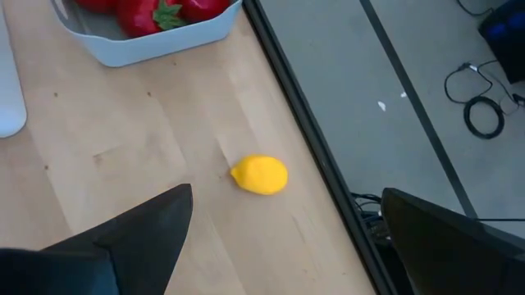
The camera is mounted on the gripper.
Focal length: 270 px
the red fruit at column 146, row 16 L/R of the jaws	Left
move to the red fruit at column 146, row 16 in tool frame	14.1 centimeters to the left, then 9.0 centimeters up, then 22.6 centimeters forward
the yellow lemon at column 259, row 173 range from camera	30.7 centimeters
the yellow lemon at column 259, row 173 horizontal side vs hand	Left
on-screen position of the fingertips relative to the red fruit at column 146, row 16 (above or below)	Below
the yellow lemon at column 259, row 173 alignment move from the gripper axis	1.6 centimeters to the left, then 7.8 centimeters down
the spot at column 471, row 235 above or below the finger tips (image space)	Below
